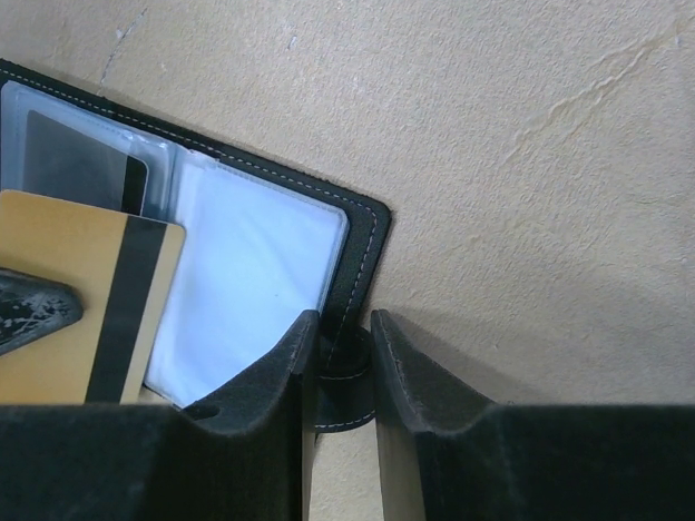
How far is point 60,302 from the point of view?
156mm

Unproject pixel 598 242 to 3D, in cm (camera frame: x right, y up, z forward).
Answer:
(6.6, 0.5, 12.6)

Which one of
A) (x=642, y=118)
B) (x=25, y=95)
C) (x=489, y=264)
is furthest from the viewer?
(x=25, y=95)

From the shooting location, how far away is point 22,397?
166 millimetres

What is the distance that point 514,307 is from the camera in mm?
137

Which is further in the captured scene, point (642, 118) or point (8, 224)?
point (8, 224)

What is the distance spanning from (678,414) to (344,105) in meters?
0.123

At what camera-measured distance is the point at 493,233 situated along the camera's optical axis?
0.441 ft

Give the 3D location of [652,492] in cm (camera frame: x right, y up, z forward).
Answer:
(2.0, -1.5, 3.0)

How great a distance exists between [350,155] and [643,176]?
7.7 cm

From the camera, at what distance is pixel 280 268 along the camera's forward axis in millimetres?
155

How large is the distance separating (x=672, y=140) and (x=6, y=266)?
192 millimetres

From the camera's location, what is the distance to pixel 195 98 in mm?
156

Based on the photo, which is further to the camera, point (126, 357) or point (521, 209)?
point (126, 357)

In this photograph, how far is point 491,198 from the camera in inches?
5.21

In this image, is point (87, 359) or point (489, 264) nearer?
point (489, 264)

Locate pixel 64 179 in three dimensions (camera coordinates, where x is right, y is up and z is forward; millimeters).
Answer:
(-100, 29, 171)

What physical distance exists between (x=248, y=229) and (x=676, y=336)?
0.125 meters

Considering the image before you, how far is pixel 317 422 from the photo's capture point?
0.511 feet

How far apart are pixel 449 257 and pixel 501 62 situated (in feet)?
0.175

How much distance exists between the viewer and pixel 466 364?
0.480 feet

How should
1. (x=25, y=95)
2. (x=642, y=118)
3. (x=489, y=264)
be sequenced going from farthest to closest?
(x=25, y=95) > (x=489, y=264) > (x=642, y=118)

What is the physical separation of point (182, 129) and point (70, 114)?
0.041 meters
